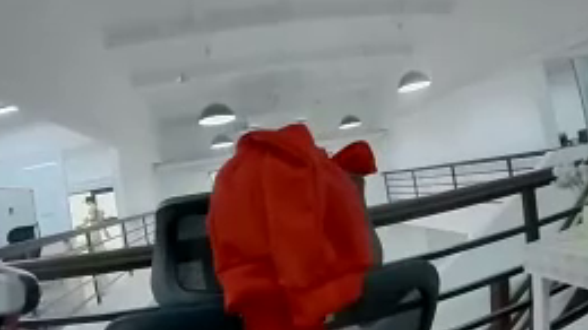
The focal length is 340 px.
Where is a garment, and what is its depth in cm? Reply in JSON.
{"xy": [288, 233], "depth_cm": 30.8}
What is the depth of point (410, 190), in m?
6.79
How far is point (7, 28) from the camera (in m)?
2.43
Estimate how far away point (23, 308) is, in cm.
16.8
